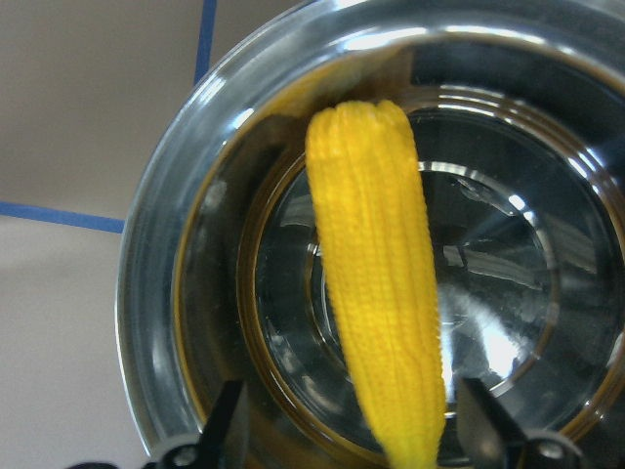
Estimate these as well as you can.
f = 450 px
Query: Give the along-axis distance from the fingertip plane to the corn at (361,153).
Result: 4.4 centimeters.
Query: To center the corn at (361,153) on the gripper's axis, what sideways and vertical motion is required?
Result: Right 0.8 centimeters and up 8.9 centimeters.
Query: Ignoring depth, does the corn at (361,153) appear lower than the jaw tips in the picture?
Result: No.
